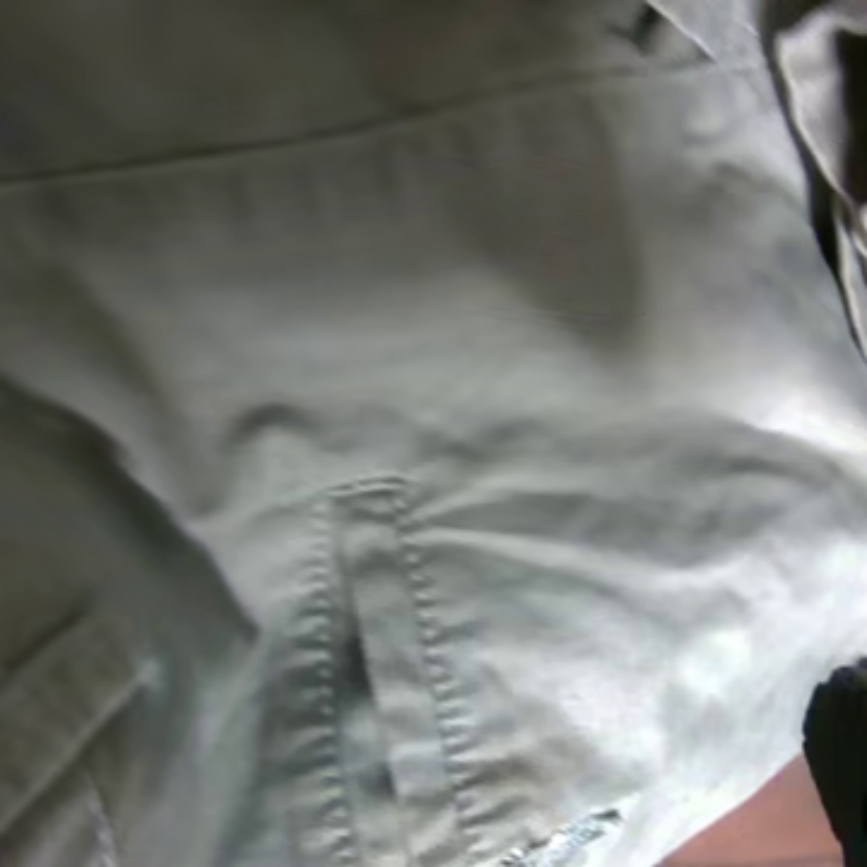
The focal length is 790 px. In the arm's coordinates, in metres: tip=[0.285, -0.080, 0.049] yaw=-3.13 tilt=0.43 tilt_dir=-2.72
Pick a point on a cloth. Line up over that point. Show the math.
Cloth: at (299, 504)
Going straight down, the gripper lands at: (321, 537)
Offset right in the picture ≈ -0.003 m
Offset up in the picture ≈ 0.006 m
Picture right, in the arm's axes = (cos(yaw), sin(yaw)) = (cos(-3.13), sin(-3.13)) = (-1.000, -0.012)
Picture up, in the arm's axes = (-sin(yaw), cos(yaw)) = (0.012, -1.000)
Move = offset right × picture right + offset up × picture up = -0.003 × (-1.000, -0.012) + 0.006 × (0.012, -1.000) = (0.003, -0.006) m
New position = tip + move = (0.285, -0.080) + (0.003, -0.006) = (0.288, -0.086) m
Distance to move = √(0.003² + (-0.006)²) = 0.007 m
Lined up before moving (within 0.02 m)? 0.007 < 0.02, so yes
